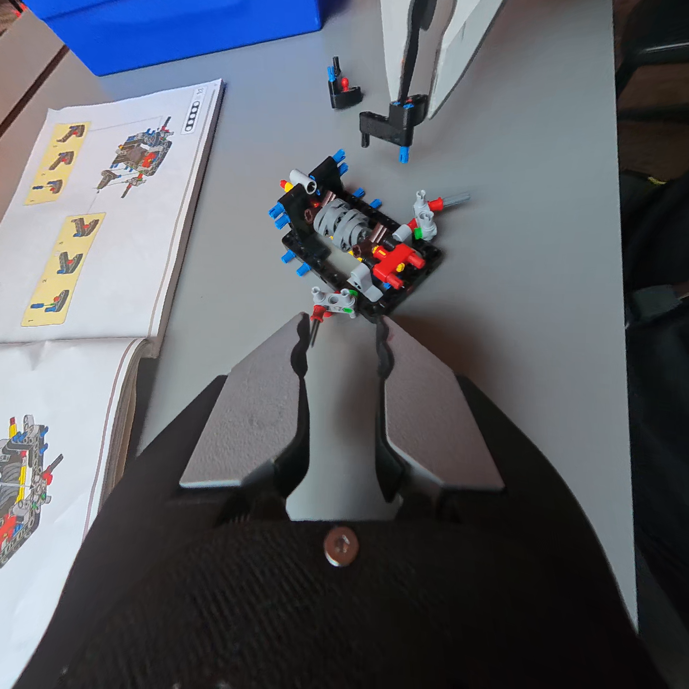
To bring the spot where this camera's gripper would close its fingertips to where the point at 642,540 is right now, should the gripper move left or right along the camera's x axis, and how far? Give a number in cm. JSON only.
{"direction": "right", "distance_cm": 19.3}

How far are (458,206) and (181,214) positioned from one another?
7.84 inches

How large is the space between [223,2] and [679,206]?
0.390 meters

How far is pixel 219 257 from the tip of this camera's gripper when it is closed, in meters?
0.113

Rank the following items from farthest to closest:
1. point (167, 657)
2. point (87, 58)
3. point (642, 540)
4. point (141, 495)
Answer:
point (87, 58) → point (642, 540) → point (141, 495) → point (167, 657)

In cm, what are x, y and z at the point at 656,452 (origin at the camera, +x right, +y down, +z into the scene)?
(17.5, 6.1, 16.2)

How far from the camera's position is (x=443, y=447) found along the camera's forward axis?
71 mm

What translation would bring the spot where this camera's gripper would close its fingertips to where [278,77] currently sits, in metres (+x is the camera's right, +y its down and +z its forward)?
(-0.060, -0.228, 0.111)

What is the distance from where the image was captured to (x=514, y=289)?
15.9 centimetres

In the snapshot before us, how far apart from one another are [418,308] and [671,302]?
12.8cm

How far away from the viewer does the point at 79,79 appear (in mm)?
333

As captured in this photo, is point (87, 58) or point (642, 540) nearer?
point (642, 540)

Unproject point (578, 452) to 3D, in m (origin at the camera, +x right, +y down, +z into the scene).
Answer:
(0.105, 0.048, 0.129)

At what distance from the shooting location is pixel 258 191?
220mm

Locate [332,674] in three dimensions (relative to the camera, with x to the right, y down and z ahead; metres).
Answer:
(-0.002, 0.043, 0.038)

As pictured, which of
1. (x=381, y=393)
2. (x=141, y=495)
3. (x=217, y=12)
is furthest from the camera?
(x=217, y=12)

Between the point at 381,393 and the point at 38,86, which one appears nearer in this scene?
the point at 381,393

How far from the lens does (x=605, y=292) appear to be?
14.9 centimetres

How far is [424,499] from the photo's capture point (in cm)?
6.0

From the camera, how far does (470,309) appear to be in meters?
0.160

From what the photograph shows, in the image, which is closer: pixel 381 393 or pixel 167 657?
pixel 167 657

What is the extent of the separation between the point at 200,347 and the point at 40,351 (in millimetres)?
105

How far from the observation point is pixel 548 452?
132 millimetres

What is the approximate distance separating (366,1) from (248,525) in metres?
0.426

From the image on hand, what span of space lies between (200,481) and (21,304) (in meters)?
0.270

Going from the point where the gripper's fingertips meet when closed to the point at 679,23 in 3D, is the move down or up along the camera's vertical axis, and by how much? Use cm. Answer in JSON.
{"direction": "up", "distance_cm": 23.1}

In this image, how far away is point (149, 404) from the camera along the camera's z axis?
177 millimetres
